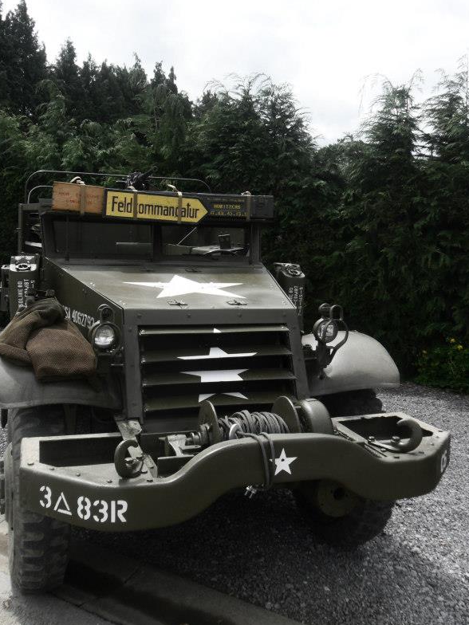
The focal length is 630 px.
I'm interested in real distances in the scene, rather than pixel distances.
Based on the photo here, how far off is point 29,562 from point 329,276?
5485 millimetres

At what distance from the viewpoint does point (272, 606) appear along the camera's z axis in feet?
9.87

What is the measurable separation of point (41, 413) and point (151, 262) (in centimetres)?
144

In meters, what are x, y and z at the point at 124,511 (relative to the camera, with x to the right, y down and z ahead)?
(-0.42, 0.76, 2.45)

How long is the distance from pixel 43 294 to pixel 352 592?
2.82 meters

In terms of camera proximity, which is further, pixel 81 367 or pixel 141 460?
pixel 81 367

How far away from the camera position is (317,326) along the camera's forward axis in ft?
11.8

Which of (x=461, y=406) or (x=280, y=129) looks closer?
(x=461, y=406)

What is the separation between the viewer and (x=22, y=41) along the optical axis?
34379mm

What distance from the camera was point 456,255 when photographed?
6.90 meters

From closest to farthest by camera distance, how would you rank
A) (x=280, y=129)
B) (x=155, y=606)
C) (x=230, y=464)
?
(x=230, y=464) < (x=155, y=606) < (x=280, y=129)

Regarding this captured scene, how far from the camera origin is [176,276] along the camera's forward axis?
13.5 ft

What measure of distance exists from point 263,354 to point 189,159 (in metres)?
5.76

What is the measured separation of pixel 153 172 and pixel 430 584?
669 cm

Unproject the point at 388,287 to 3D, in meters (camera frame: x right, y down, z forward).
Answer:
(1.79, -0.29, 7.29)

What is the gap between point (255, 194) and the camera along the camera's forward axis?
8191mm

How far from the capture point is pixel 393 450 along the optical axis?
2.86m

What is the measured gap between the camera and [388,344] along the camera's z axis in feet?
24.2

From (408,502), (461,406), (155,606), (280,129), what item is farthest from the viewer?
(280,129)

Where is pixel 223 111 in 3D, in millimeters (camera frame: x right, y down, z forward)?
(-139, -2610, 8105)

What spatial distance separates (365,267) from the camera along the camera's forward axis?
7374 mm

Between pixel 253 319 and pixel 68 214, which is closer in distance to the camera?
pixel 253 319

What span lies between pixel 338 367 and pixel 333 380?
125mm
